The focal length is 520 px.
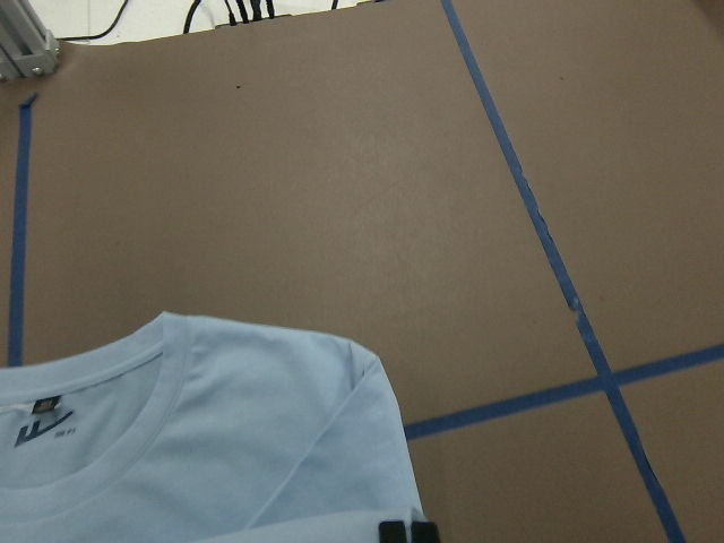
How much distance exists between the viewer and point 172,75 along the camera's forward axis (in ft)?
1.563

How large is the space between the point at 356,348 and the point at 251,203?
0.150m

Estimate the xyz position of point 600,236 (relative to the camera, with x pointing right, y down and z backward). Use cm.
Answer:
(18.4, -2.5, -40.7)

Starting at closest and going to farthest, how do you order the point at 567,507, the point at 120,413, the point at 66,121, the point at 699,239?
1. the point at 567,507
2. the point at 120,413
3. the point at 699,239
4. the point at 66,121

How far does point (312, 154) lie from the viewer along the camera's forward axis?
17.32 inches

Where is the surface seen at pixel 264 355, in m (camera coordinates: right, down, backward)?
(-0.069, 0.060, -0.364)

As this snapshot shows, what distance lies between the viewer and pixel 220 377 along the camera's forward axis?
35.8 cm

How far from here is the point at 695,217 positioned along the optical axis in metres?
0.415

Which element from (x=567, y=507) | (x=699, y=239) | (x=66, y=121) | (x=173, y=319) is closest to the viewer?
(x=567, y=507)

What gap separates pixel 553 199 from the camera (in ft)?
1.382

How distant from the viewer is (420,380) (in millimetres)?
359

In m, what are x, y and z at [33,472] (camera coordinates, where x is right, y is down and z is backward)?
(-0.210, 0.129, -0.331)

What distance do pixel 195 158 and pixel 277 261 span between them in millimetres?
122

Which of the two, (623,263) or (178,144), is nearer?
(623,263)

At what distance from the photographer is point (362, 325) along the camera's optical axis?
1.235ft

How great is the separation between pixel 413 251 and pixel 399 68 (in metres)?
0.189

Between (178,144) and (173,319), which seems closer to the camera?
(173,319)

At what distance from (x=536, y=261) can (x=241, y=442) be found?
0.816 feet

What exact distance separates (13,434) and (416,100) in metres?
0.399

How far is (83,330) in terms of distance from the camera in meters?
0.373

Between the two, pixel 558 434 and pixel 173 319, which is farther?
pixel 173 319

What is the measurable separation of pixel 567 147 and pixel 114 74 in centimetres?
40.8

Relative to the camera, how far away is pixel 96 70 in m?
0.478
